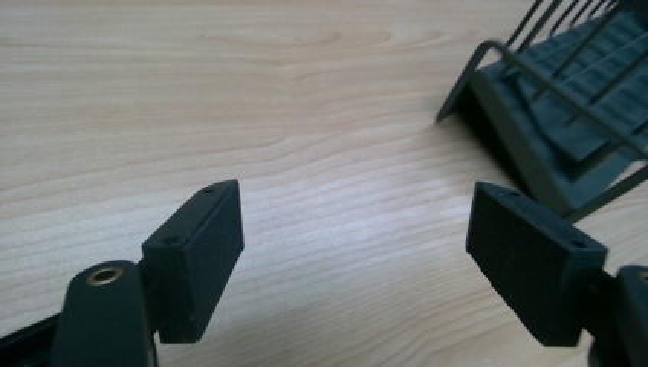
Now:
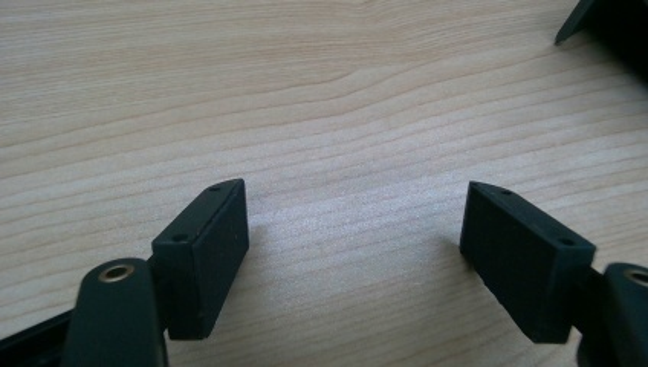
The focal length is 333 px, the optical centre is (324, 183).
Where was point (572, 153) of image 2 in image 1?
[440, 207]
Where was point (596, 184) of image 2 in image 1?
[454, 230]
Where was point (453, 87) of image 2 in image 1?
[361, 154]
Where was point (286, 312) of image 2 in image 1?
[227, 335]
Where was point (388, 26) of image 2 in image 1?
[315, 100]
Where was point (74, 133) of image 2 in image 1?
[36, 185]
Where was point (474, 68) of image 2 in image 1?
[377, 138]
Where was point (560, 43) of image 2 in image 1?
[439, 122]
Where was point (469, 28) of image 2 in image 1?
[376, 105]
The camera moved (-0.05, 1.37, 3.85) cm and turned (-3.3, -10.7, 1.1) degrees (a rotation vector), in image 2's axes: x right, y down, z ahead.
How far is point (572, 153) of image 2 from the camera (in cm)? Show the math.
Same point in image 1: (440, 207)
Lens distortion: small
Without the rotation = (440, 207) rotated by (3.3, 10.7, -1.1) degrees = (515, 186)
Disparity in x = 515 - 572 = -57 px
Pixels from centre = 515 - 324 = 191 px
Depth = (focal length · move right - pixels from centre · move ahead) / disparity = (333 · (-0.05) - 191 · 3.85) / (-57) = (-16.65 - 735.35) / (-57) = -752 / (-57) = 13.2 cm
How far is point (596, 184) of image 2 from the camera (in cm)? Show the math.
Same point in image 1: (454, 230)
Lens distortion: small
Without the rotation = (454, 230) rotated by (3.3, 10.7, -1.1) degrees = (532, 211)
Disparity in x = 532 - 596 = -64 px
Pixels from centre = 532 - 324 = 208 px
Depth = (focal length · move right - pixels from centre · move ahead) / disparity = (333 · (-0.05) - 208 · 3.85) / (-64) = (-16.65 - 800.8) / (-64) = -817.45 / (-64) = 12.8 cm
